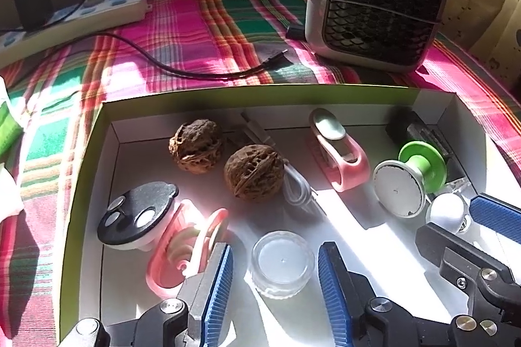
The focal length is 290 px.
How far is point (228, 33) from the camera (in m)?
0.260
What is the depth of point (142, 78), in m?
0.203
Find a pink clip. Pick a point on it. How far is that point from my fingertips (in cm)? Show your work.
Where the fingertips would meet: at (273, 252), depth ≈ 13.1 cm
Pink clip: at (340, 157), depth ≈ 14.6 cm
Forward = object depth - fingertip depth = 14.6 - 13.1 = 1.5 cm
Right of the fingertips ≈ 3.5 cm
Down from the fingertips ≈ -4.5 cm
Total distance = sqrt(forward^2 + right^2 + down^2) = sqrt(1.5^2 + 3.5^2 + (-4.5)^2) = 5.9 cm
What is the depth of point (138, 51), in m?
0.229
